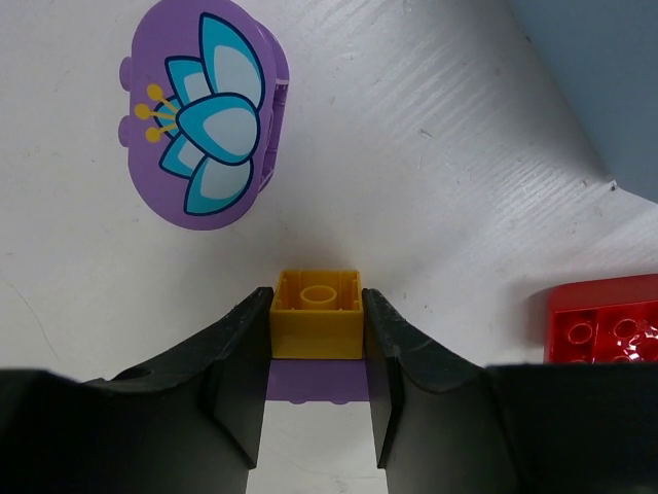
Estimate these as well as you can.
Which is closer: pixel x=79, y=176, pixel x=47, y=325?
pixel x=79, y=176

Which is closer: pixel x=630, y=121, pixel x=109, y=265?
pixel x=630, y=121

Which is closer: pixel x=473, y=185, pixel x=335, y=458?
pixel x=473, y=185

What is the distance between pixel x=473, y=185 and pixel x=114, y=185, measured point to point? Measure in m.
0.132

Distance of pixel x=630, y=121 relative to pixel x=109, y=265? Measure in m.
0.182

